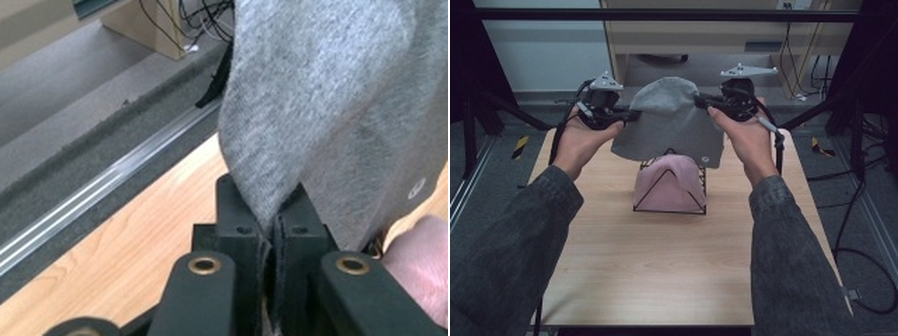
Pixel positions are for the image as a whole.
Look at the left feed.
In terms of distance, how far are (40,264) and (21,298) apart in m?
0.79

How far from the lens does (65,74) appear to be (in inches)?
66.25

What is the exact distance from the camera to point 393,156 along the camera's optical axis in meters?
0.16

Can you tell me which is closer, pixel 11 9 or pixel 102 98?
pixel 11 9

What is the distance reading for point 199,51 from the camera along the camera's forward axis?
1740mm

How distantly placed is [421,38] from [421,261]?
0.358 ft

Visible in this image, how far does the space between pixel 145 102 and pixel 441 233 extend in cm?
142.4

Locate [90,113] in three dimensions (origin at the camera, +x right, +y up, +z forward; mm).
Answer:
(-510, 211, 1498)

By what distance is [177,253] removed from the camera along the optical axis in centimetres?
40.2

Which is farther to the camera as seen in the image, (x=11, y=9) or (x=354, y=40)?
(x=11, y=9)

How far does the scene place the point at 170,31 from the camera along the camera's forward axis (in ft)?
5.39

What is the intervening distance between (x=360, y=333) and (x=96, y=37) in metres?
2.05

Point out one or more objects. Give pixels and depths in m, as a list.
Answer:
- grey fabric [345,82]: 0.092 m

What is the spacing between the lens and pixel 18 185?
1.27m

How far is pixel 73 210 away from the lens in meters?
1.19

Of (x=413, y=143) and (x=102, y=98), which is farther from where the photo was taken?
(x=102, y=98)

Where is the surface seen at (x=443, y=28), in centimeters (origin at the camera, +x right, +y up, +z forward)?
(6.7, 4.3, 12.2)

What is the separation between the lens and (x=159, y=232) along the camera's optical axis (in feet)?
1.38
